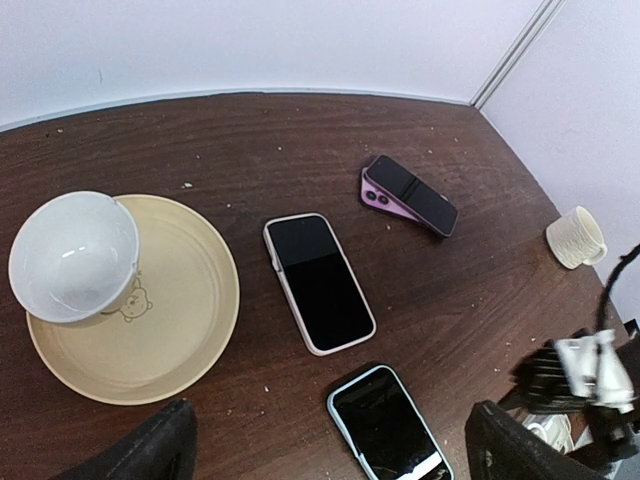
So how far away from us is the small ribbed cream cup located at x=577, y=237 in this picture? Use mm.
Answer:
502 mm
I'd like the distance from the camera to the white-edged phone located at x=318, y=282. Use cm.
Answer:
33.8 cm
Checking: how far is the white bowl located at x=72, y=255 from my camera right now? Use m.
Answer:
0.241 m
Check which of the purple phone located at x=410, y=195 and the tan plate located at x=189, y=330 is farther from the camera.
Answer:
the purple phone
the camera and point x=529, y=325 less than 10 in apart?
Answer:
nope
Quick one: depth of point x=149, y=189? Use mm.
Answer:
337 mm
